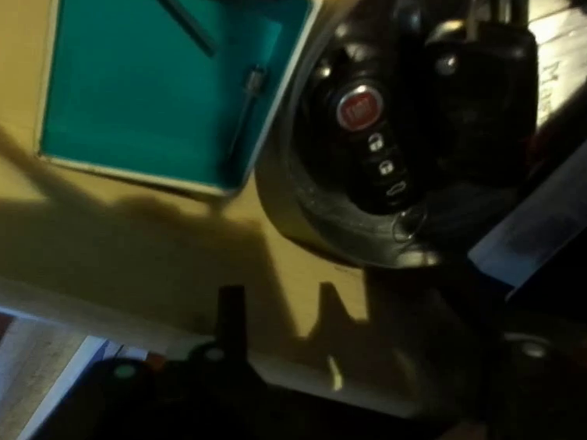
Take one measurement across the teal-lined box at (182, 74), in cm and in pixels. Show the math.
True size ≈ 7.0 cm
Endpoints: (51, 47), (283, 95)
Size in pixels = √((283 - 51)² + (95 - 47)²) = 237 px
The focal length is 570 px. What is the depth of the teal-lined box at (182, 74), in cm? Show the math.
Depth = focal length × true size / size in pixels = 570 × 7.0 / 237 = 16.8 cm
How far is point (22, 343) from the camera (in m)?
1.777
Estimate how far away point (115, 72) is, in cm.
17.3
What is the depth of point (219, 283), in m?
0.191
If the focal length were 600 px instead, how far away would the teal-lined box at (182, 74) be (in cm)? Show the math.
Depth = focal length × true size / size in pixels = 600 × 7.0 / 237 = 17.7 cm
